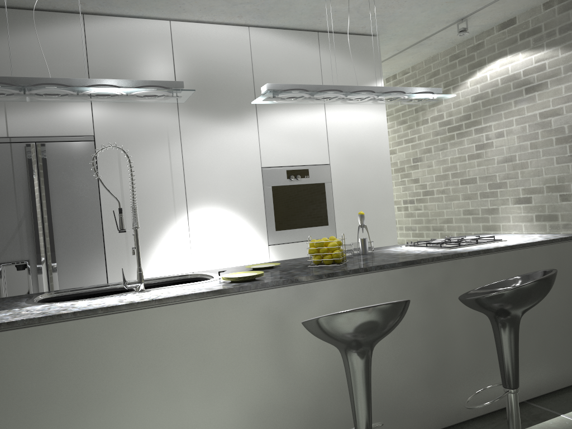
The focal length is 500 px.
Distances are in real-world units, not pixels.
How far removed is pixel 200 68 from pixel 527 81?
121 inches

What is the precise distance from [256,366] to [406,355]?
874mm

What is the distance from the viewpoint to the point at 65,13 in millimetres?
3800

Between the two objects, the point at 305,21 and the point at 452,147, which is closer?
the point at 305,21

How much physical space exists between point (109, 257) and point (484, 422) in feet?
9.37

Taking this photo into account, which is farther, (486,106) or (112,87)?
(486,106)

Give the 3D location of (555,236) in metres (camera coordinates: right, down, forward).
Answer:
(1.83, 0.15, 3.35)

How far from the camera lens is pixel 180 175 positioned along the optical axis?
13.5 ft

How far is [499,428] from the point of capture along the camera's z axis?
2752 mm

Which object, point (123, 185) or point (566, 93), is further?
point (566, 93)

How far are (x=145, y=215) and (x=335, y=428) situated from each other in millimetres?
2305

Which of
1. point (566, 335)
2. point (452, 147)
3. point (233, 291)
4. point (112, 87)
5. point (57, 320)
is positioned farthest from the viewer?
point (452, 147)

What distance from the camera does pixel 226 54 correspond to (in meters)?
4.32

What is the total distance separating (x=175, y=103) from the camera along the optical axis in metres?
4.13

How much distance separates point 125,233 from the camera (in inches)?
155

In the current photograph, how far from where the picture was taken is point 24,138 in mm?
3627

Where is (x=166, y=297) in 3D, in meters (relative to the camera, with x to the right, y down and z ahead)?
(-0.53, 0.36, 2.18)

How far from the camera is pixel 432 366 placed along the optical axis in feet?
9.05

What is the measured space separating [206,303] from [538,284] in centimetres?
147

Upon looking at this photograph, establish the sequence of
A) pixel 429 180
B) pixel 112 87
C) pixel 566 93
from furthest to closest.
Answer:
1. pixel 429 180
2. pixel 566 93
3. pixel 112 87

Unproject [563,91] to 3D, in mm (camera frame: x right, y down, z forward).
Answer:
(2475, -1094, 4421)

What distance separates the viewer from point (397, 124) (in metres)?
6.58

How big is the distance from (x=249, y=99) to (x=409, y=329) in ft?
8.43
